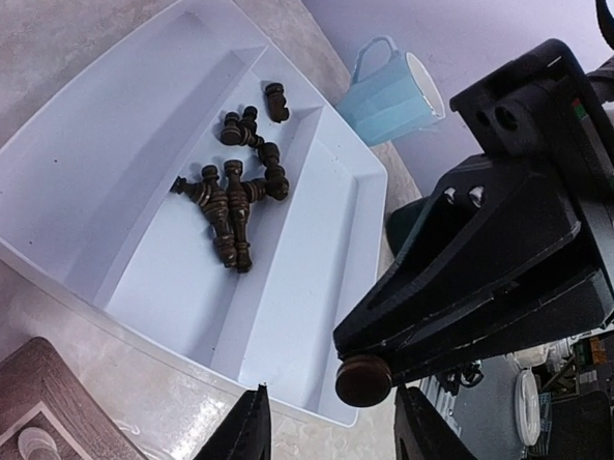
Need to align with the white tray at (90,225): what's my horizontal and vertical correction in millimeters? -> In the plane normal to the approach direction, the tool must move to align with the white tray at (90,225) by 129 mm left and 11 mm up.
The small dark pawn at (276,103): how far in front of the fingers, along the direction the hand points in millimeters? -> The forward offset of the small dark pawn at (276,103) from the gripper's fingertips along the approach axis is 269 mm.
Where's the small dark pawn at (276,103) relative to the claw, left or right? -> Relative to my fingers, the small dark pawn at (276,103) is on my left.
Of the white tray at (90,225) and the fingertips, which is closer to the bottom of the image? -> The fingertips are nearer the bottom of the image than the white tray at (90,225).
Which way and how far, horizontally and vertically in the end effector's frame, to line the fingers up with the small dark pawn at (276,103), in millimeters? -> Aligning the claw with the small dark pawn at (276,103) in gripper coordinates takes 45 mm left and 45 mm up.
